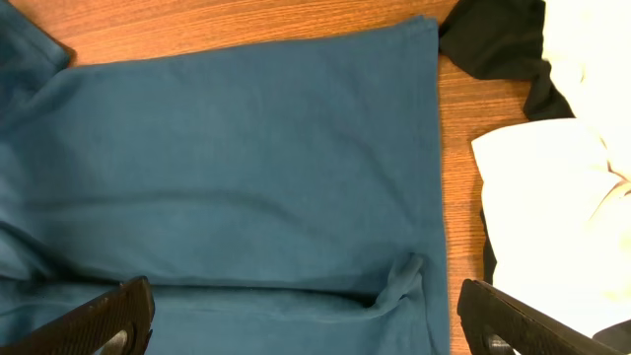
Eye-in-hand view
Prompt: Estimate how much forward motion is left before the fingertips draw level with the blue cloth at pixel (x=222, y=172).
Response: Around 0.238 m.

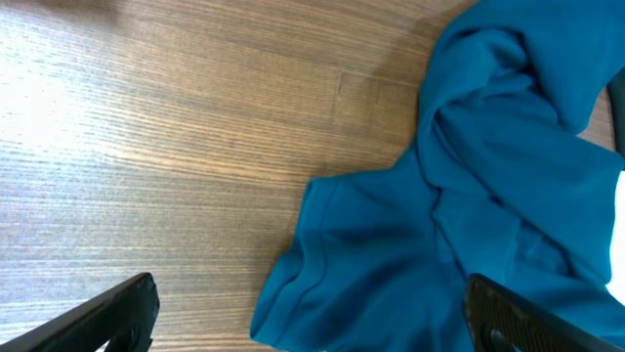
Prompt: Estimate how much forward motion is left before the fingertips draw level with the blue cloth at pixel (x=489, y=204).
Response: Around 0.173 m.

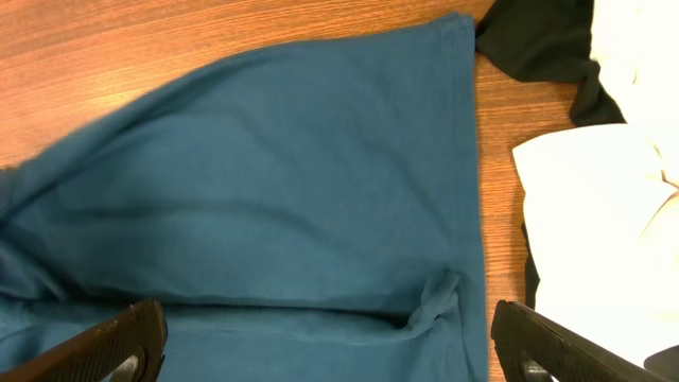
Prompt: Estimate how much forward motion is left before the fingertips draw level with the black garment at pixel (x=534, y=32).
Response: Around 0.228 m.

